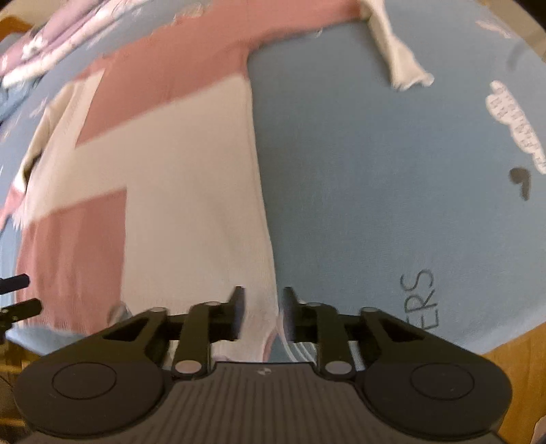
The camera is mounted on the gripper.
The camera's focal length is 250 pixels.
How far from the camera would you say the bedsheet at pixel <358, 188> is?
7.8 inches
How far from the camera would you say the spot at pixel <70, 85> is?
14.0 inches
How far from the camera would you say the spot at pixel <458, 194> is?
6.9 inches
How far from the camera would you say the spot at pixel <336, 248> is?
7.6 inches
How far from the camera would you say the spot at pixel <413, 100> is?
8.1 inches
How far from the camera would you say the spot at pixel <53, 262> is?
10.1 inches
